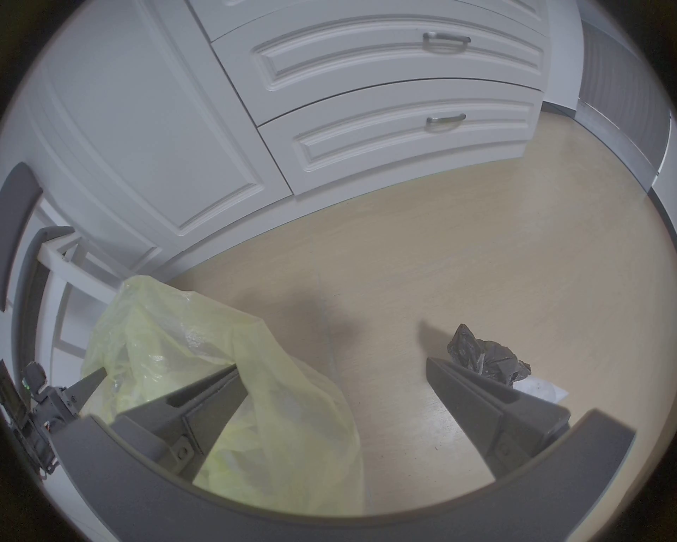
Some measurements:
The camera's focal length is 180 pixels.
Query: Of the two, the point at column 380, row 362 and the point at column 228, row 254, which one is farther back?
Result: point at column 228, row 254
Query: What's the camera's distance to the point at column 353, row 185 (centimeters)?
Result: 44.5
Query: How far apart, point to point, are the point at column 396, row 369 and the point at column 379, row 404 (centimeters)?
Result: 6.3
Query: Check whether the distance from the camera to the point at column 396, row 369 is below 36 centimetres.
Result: Yes.
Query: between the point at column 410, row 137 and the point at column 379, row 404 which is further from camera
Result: point at column 410, row 137
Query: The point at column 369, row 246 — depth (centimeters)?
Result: 39.9
